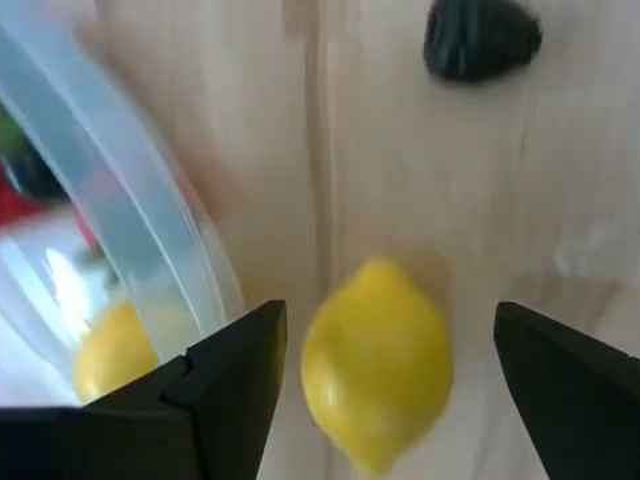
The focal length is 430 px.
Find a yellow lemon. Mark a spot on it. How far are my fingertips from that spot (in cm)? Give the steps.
Where the fingertips would meet: pixel (393, 320), depth ≈ 11.0 cm
Yellow lemon: pixel (378, 354), depth ≈ 12.1 cm
Ahead = object depth − fingertip depth = 12.1 − 11.0 = 1.1 cm
Right of the fingertips ≈ -0.3 cm
Down from the fingertips ≈ 1.2 cm
Straight-line distance = √(ahead² + right² + down²) = √(1.1² + (-0.3)² + 1.2²) = 1.7 cm
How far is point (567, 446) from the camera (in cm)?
7.7
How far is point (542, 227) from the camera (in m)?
0.15
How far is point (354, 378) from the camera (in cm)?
11.9
